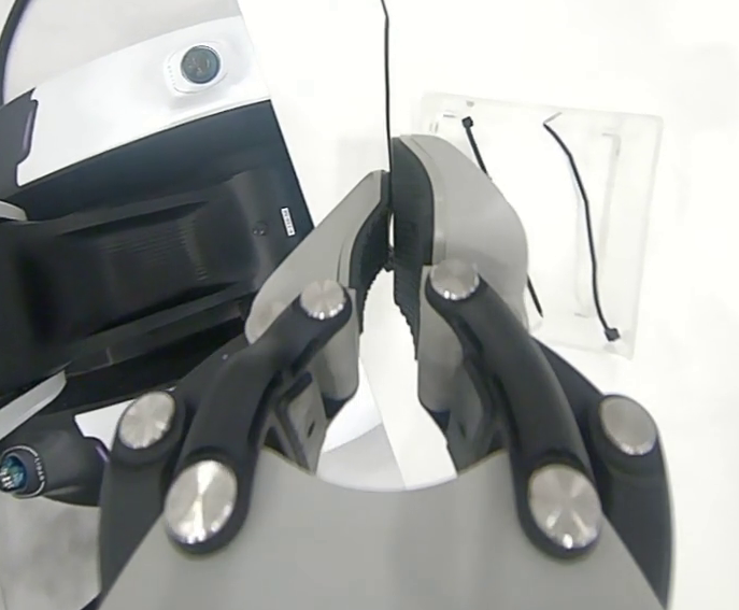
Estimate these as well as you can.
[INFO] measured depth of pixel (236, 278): 68.2 centimetres
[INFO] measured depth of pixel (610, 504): 7.1 centimetres
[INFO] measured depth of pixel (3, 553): 124.4 centimetres
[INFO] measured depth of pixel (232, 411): 7.6 centimetres
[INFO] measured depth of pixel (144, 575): 6.5 centimetres
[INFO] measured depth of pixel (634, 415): 7.7 centimetres
